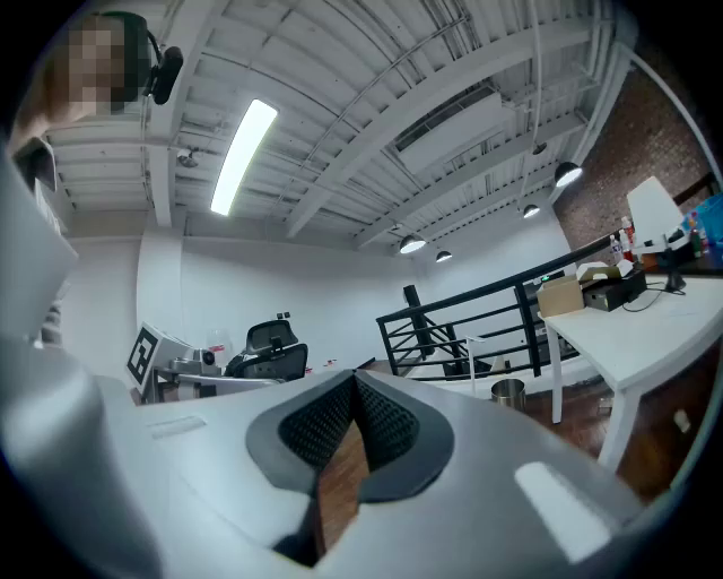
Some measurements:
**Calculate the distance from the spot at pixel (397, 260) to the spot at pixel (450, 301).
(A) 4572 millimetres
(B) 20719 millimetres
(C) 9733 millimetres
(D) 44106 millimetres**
A

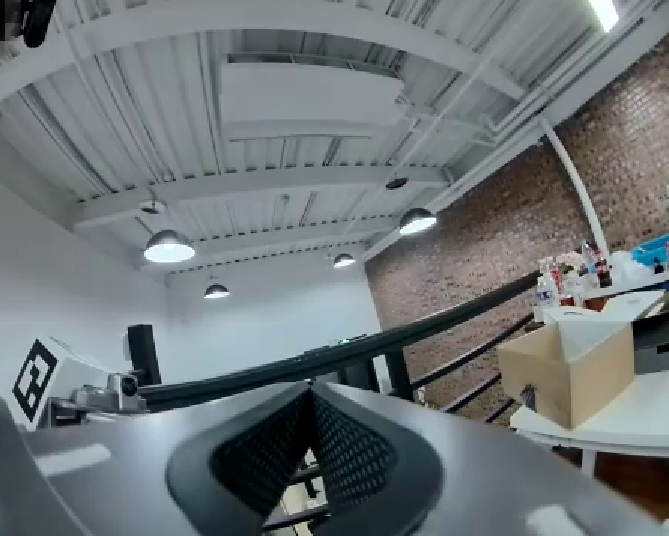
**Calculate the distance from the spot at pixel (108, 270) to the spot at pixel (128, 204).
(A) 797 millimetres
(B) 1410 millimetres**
B

